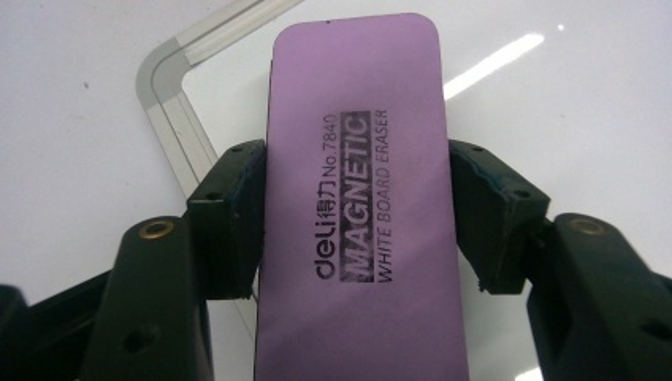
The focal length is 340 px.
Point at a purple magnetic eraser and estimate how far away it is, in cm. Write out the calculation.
Pixel: (360, 307)
Endpoints: (267, 197), (450, 197)
Span in the image = 450 - 267 = 183 px
Real span ≈ 5.0 cm
Depth = focal length · real span / span in the image = 340 · 5.0 / 183 = 9.3 cm
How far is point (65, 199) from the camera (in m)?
0.14
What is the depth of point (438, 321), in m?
0.08
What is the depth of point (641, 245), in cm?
10.4
